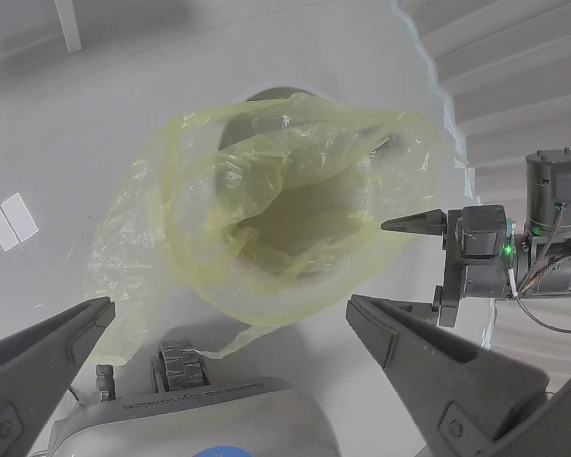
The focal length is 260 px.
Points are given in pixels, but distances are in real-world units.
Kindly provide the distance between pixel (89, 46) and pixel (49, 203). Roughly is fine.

30cm

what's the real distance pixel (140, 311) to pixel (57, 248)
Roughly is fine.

18cm

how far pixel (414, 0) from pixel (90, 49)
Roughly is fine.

122cm

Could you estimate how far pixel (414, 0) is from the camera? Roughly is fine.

79cm

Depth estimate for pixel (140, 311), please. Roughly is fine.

39cm

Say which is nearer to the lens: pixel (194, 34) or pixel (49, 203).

pixel (49, 203)

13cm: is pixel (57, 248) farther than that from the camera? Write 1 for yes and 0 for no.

1

